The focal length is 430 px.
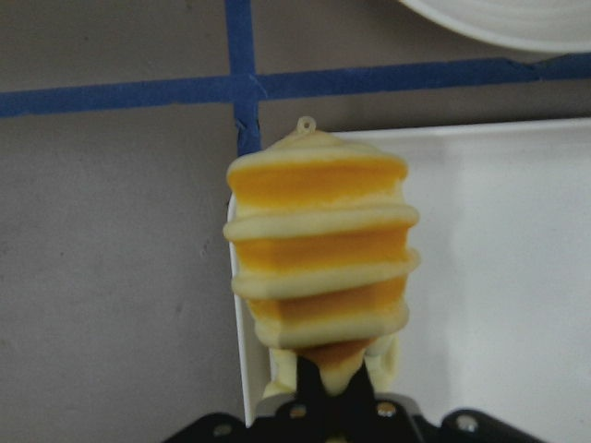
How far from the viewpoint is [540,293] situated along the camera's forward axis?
181mm

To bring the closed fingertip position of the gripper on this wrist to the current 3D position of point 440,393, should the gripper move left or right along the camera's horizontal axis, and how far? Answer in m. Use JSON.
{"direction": "right", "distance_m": 0.052}

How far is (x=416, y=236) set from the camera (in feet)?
0.584

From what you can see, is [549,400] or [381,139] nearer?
[381,139]

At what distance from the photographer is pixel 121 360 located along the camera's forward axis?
195 millimetres

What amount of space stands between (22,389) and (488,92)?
0.245m

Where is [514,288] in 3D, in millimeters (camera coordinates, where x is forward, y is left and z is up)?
(181, -91, -30)

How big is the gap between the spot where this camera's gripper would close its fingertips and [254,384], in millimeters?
49

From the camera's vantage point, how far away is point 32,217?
184 mm

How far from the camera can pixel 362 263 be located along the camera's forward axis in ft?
0.403

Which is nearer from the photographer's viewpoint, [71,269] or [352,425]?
[352,425]

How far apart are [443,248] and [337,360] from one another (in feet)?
0.252

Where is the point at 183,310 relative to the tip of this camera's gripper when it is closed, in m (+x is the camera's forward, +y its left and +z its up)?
(0.030, 0.063, 0.019)

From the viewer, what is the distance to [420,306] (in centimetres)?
18.4

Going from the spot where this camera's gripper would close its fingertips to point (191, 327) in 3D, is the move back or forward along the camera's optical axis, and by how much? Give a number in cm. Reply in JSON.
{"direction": "forward", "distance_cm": 3.1}

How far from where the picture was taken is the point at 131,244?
184 mm

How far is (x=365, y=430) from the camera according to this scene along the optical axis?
109 millimetres

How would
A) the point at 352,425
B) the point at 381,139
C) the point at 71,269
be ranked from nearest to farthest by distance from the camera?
the point at 352,425 < the point at 381,139 < the point at 71,269

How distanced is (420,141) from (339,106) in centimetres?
3.5

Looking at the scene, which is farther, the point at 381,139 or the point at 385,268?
the point at 381,139

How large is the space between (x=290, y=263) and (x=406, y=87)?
9.1 centimetres

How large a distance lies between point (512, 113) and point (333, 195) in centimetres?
9.3

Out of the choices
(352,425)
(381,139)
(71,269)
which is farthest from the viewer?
(71,269)

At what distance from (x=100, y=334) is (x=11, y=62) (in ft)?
0.396

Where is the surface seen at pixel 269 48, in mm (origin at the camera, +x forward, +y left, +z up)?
(167, 12, 67)

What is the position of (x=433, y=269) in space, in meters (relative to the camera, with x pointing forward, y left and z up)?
(0.181, -0.056, -0.021)

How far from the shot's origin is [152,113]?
0.173 metres
